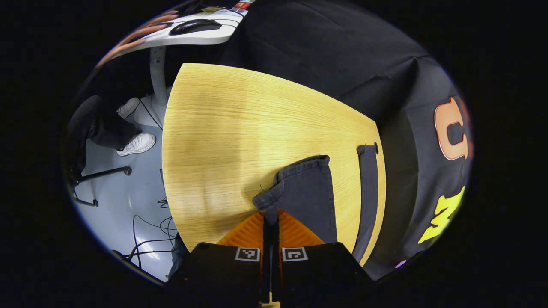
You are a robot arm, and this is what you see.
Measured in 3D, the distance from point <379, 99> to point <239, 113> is 0.77 m.
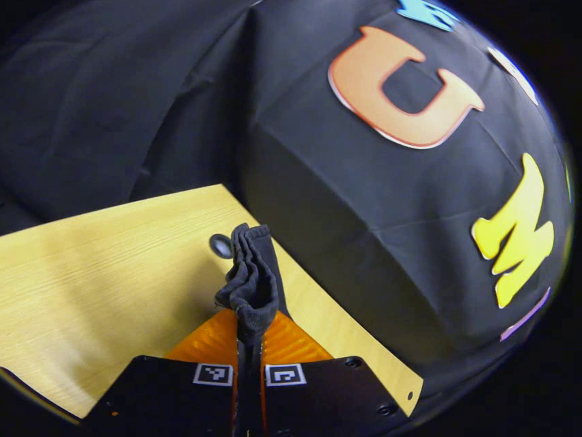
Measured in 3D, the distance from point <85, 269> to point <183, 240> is 0.17 m.
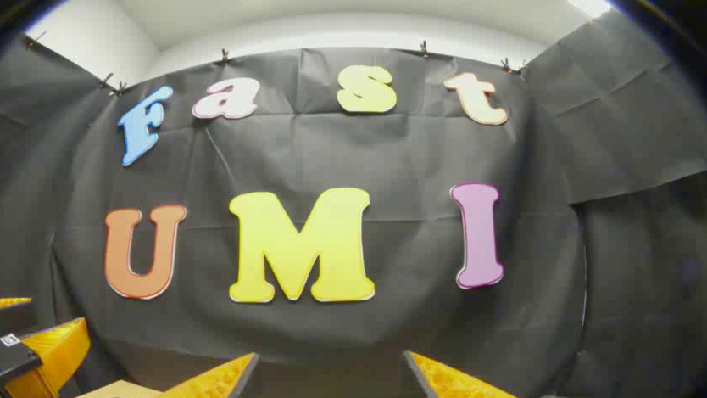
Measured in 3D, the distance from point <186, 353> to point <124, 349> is 0.22 m.
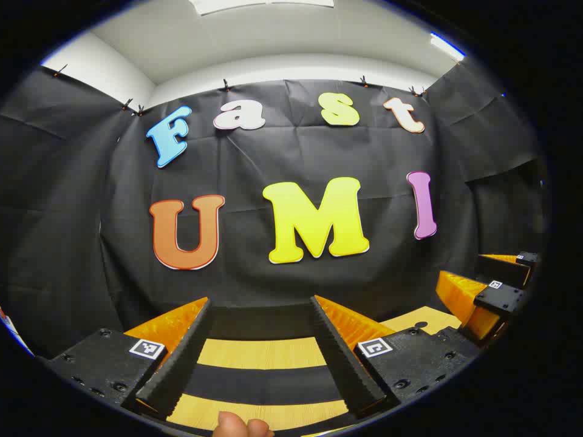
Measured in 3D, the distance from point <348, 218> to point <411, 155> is 0.52 m.
